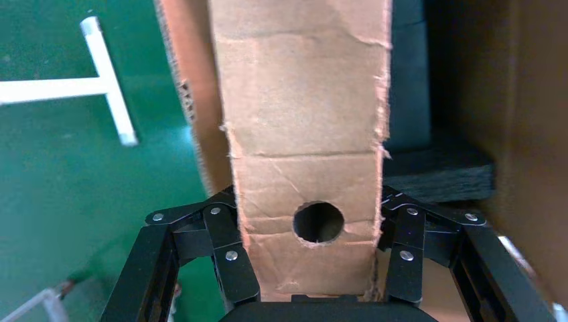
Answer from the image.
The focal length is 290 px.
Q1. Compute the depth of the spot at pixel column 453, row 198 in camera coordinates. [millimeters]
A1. 347 mm

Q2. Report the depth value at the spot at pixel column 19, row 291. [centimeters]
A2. 182.4 cm

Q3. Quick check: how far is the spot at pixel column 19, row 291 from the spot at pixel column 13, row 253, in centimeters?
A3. 26.9 cm

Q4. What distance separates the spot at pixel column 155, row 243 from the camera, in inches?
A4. 4.0 in

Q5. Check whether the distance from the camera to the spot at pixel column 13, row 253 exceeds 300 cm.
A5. no

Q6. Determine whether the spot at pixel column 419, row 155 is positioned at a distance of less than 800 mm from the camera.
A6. yes

